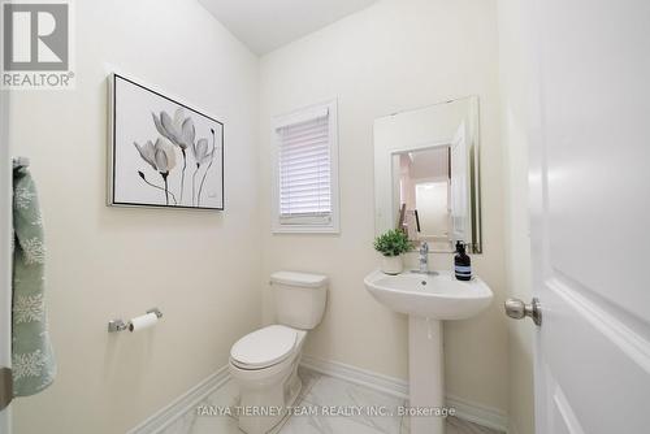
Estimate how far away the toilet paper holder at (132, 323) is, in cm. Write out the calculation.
Edges: (108, 330), (163, 314)
Actual size ≈ 26.5 cm
Apparent size = √((163 − 108)² + (330 − 314)²) = 57 px
Focal length ≈ 240 px
Distance = focal length × actual size ÷ apparent size = 240 × 26.5 ÷ 57 = 111.6 cm
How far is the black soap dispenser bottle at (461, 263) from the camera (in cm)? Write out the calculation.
Edges: (460, 240), (463, 280)
Actual size ≈ 20.8 cm
Apparent size = √((463 − 460)² + (280 − 240)²) = 40 px
Distance = focal length × actual size ÷ apparent size = 240 × 20.8 ÷ 40 = 124.8 cm
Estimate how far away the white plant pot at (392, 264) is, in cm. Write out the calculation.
Edges: (381, 264), (404, 264)
Actual size ≈ 13.5 cm
Apparent size = 404 − 381 = 23 px
Distance = focal length × actual size ÷ apparent size = 240 × 13.5 ÷ 23 = 140.9 cm
